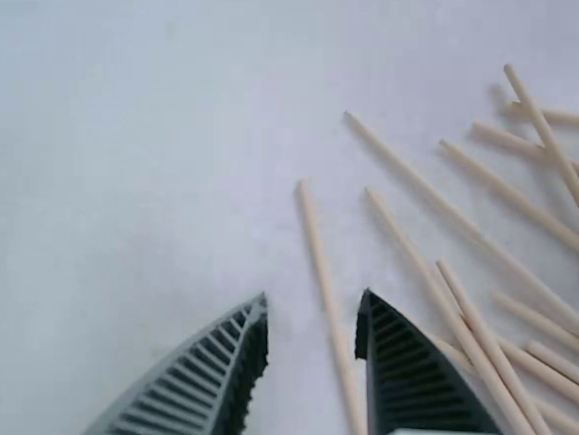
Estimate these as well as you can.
the surface at (471, 128) further than 0.36 metres from cam
Answer yes or no.
no

the surface at (316, 183) further than 0.1 metres from cam
Answer yes or no.
yes

the surface at (196, 43) further than 0.5 metres from cam
Answer yes or no.
no

the surface at (1, 3) further than 0.5 metres from cam
Answer yes or no.
no

the surface at (142, 146) further than 0.09 metres from cam
Answer yes or no.
yes

the surface at (190, 380) further than 0.055 metres from cam
Answer yes or no.
yes

Can you measure the surface at (190, 380) to the surface at (196, 43)?
0.199 metres

Measure the straight-line distance from the surface at (142, 146) to the surface at (471, 128).
0.155 metres

